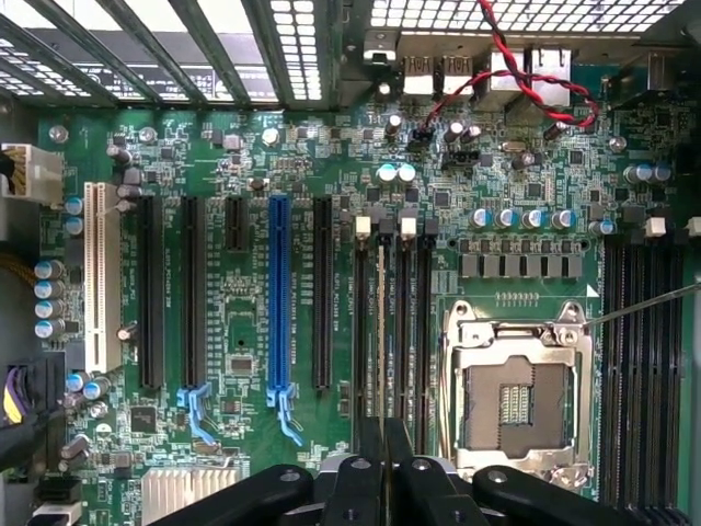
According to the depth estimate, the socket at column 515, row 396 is 8.4 inches from the camera.
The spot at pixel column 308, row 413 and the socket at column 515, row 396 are 4.1 inches apart.
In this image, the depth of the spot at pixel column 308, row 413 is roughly 8.3 inches.
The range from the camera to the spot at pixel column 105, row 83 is 8.1 inches.
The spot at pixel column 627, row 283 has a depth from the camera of 8.4 inches.
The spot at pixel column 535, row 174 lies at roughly 8.4 inches from the camera.
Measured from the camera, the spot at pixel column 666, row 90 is 7.4 inches away.
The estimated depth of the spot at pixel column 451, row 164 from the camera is 8.1 inches.
